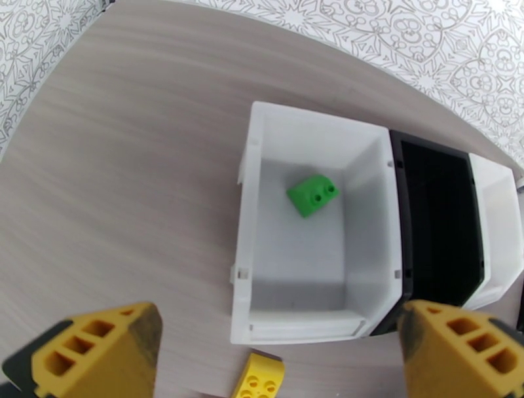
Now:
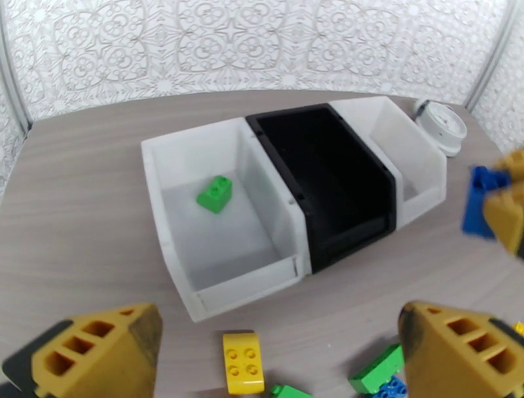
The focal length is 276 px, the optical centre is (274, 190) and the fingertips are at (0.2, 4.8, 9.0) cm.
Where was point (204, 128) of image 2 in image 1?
[340, 122]
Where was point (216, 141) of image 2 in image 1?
[345, 140]
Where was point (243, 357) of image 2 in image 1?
[261, 388]
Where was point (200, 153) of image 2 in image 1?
[318, 143]
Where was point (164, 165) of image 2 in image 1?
[268, 137]
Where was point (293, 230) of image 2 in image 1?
[380, 301]
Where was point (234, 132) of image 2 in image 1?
[370, 142]
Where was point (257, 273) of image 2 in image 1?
[320, 324]
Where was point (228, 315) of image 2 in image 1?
[268, 346]
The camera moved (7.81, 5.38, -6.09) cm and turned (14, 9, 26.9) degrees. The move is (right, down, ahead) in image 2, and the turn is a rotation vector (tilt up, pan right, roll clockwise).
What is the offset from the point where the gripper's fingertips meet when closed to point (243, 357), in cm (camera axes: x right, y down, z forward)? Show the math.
In image 1: (261, 388)
Lens distortion: too large to triangulate
Depth ≈ 20.4 cm
Right of the camera ≈ -2.8 cm
Down from the camera ≈ 14.6 cm
Offset = (right, down, depth) - fingertips = (-2.8, 14.6, 20.4) - (0.2, 4.8, 9.0) = (-3.0, 9.8, 11.4) cm
Between the fingers? no
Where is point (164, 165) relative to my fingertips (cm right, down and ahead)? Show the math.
In image 1: (268, 137)
Lens distortion: small
Corrected for the turn = (268, 137) rotated by (-14, -9, -26.9) degrees = (218, 221)
Parallax in y = 221 - 165 = 56 px
Pixels from centre = 221 - 190 = 31 px
Depth = (focal length × move down - pixels from centre × move ahead) / parallax = (276 × 5.38 - 31 × (-6.09)) / 56 = (1484.88 - (-188.79)) / 56 = 1673.67 / 56 = 29.9 cm
Right of the camera ≈ -12.8 cm
Down from the camera ≈ -2.8 cm
Offset = (right, down, depth) - fingertips = (-12.8, -2.8, 29.9) - (0.2, 4.8, 9.0) = (-13.0, -7.6, 20.9) cm
Between the fingers? no
